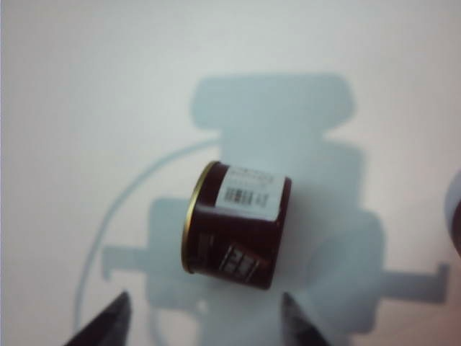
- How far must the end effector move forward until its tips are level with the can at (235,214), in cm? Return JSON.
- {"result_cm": 3.7}
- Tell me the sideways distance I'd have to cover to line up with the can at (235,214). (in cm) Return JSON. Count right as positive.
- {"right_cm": 0.9}
